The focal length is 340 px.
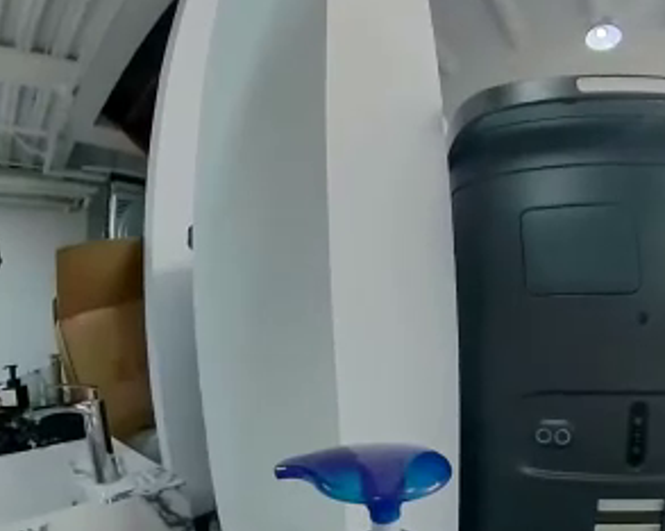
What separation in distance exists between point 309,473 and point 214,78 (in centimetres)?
45.3

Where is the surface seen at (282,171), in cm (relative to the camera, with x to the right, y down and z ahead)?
(-4.2, -7.9, 29.9)

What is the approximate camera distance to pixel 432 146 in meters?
0.43

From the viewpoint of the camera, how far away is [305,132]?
0.29 metres

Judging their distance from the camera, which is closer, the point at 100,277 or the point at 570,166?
the point at 570,166

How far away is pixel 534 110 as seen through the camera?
42.4cm

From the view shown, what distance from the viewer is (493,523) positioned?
36.5 cm

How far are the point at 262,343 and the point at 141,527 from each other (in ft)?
1.06

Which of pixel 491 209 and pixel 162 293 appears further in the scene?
pixel 162 293

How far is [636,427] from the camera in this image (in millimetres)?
302

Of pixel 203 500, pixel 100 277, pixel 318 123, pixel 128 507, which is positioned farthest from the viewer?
pixel 100 277

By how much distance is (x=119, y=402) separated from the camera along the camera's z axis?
107.9cm

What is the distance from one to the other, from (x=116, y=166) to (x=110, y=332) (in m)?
2.43

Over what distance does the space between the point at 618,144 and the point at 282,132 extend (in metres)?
0.43

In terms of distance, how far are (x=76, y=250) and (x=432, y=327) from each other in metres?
1.12

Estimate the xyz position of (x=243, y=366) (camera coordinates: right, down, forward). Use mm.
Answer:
(-83, 89, 306)

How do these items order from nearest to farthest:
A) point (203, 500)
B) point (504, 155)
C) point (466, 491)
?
1. point (466, 491)
2. point (504, 155)
3. point (203, 500)

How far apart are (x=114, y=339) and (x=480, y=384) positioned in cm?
121.6

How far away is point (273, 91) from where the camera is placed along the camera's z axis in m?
0.33

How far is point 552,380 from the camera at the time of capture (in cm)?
37.3

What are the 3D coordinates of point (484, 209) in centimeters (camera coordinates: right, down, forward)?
(21.1, -8.7, 47.4)

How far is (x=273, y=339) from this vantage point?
0.28 metres

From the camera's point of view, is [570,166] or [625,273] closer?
[625,273]
